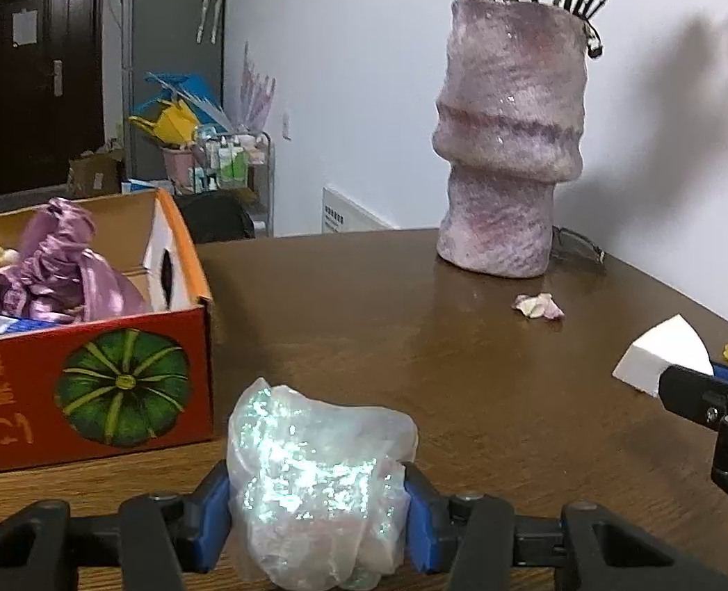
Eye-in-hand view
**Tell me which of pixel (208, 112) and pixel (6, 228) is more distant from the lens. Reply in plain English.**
Pixel (208, 112) is the farther one.

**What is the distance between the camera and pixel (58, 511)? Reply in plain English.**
The depth is 8.0 centimetres.

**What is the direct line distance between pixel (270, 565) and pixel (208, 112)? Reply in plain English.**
Estimated: 221.1 centimetres.

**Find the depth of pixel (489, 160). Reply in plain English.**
40.7 centimetres or so.

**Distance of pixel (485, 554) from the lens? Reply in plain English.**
It's 7.7 centimetres away.

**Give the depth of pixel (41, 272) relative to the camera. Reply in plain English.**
Maybe 22.0 centimetres.

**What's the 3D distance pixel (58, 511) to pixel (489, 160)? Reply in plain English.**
About 39.4 centimetres.

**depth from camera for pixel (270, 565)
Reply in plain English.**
That's 11.1 centimetres.

